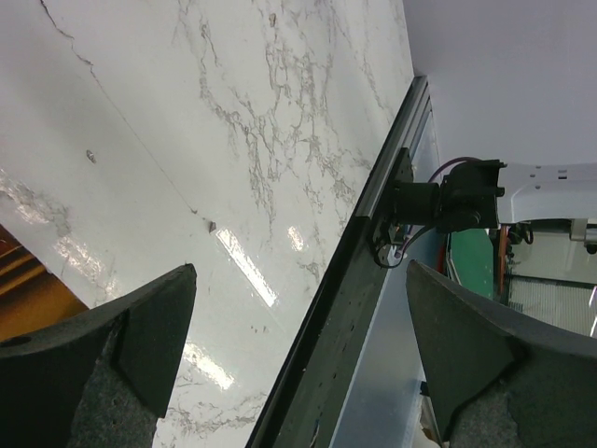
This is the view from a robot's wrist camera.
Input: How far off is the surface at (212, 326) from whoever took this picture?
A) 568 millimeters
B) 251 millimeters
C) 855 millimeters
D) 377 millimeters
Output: B)
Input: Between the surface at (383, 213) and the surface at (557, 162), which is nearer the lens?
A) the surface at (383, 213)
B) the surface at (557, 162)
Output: A)
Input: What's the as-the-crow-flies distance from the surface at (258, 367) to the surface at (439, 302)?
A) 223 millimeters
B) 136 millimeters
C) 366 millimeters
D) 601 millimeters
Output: A)
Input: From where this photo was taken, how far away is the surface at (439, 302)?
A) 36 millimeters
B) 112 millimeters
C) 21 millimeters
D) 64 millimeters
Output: B)
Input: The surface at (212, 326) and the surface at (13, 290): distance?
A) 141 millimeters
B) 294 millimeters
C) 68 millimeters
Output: A)
